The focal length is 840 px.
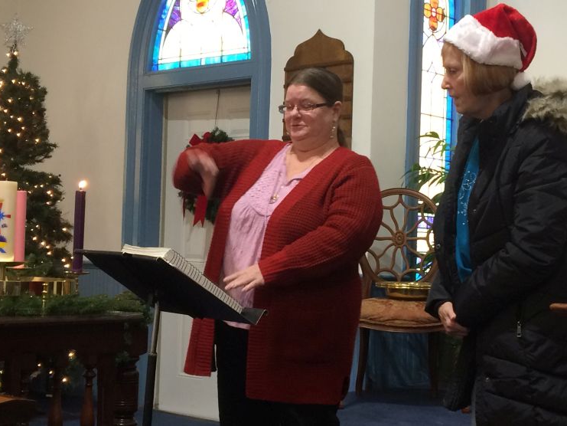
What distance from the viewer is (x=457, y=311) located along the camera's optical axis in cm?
183

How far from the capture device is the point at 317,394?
207cm

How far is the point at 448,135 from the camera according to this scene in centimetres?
554

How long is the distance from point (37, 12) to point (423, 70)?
3.12 m

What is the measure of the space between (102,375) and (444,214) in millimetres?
1031

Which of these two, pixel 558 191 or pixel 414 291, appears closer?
pixel 558 191

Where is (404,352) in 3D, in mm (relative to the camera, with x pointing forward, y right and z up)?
(4966, 716, -822)

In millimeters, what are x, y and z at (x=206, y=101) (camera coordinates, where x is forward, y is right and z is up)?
(5775, -532, 766)

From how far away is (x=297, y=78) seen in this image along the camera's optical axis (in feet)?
7.42

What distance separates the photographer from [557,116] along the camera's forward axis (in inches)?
69.8

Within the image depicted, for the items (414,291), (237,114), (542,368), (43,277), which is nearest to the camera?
(542,368)

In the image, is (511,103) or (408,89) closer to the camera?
(511,103)

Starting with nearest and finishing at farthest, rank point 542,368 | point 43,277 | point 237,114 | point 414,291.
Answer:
point 542,368, point 43,277, point 414,291, point 237,114

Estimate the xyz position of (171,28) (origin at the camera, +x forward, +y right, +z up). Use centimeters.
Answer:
(588, -78, 129)

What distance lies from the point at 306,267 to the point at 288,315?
5.5 inches

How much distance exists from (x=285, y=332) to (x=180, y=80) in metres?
3.90

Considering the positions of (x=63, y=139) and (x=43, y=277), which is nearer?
(x=43, y=277)

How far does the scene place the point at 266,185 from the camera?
2258 millimetres

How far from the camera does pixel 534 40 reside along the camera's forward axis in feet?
6.41

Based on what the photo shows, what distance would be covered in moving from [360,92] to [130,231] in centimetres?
198

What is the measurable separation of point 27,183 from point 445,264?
3.84 m

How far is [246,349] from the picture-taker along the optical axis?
85.4 inches

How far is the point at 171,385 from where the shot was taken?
579 cm
